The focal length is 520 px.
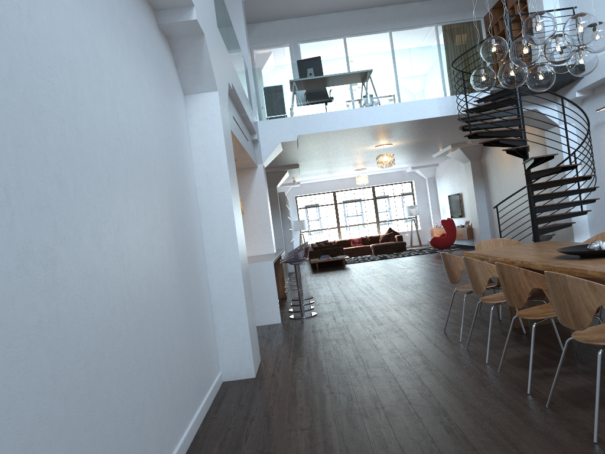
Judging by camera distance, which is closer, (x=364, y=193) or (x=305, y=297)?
(x=305, y=297)

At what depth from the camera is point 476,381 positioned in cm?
374

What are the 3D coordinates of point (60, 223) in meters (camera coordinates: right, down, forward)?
(-0.89, -0.01, 1.93)

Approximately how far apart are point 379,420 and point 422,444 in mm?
453

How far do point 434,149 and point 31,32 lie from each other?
13.8 m

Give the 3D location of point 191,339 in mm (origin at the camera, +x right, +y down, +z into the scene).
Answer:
(-786, 798, 3716)

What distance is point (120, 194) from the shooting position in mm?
2618

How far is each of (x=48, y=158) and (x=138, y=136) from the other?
3.94ft

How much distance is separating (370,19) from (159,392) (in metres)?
11.8

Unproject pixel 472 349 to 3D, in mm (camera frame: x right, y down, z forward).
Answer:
(1489, 1074, 4592)

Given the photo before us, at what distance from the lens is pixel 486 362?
13.5ft

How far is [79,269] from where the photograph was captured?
204cm

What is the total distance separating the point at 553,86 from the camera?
9.30m

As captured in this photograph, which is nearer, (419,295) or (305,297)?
(419,295)

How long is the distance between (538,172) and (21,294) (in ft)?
27.2

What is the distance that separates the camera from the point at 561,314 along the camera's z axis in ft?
9.49

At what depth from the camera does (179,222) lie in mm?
3823

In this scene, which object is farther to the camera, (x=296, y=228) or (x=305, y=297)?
(x=296, y=228)

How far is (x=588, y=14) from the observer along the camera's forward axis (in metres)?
3.78

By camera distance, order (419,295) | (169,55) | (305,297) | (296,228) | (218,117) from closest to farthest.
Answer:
(169,55) → (218,117) → (419,295) → (305,297) → (296,228)

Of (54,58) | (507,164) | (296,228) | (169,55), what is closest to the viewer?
(54,58)

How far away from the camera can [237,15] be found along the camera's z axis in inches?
387

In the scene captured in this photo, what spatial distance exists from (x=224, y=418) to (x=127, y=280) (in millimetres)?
1575
